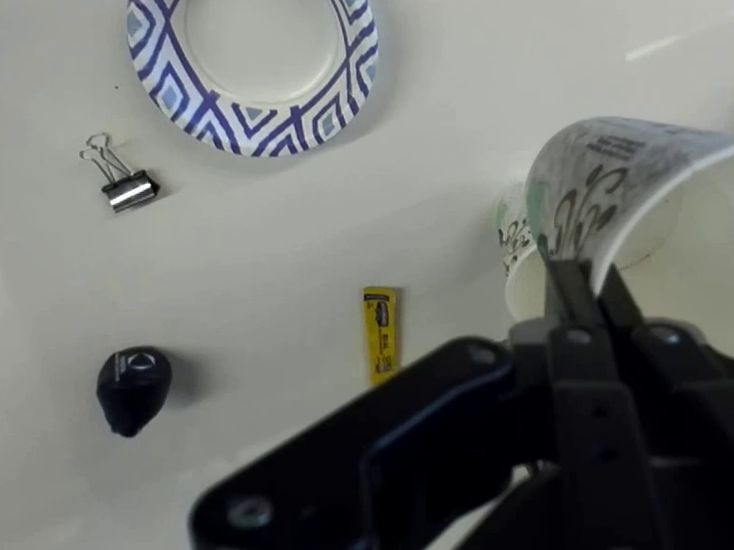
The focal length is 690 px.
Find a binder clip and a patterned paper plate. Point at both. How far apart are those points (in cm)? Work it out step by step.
Binder clip: at (131, 188), depth ~ 49.8 cm
Patterned paper plate: at (249, 19), depth ~ 46.1 cm
Difference in the image plane ~ 14.7 cm
Depth difference = 49.8 - 46.1 = 3.7 cm
Total distance = sqrt(difference in the image plane**2 + depth difference**2) = sqrt(14.7**2 + 3.7**2) = 15.2 cm
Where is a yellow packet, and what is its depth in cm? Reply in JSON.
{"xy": [378, 295], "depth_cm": 58.8}
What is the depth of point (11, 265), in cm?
52.7
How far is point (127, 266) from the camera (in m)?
0.542
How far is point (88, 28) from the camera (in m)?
0.451
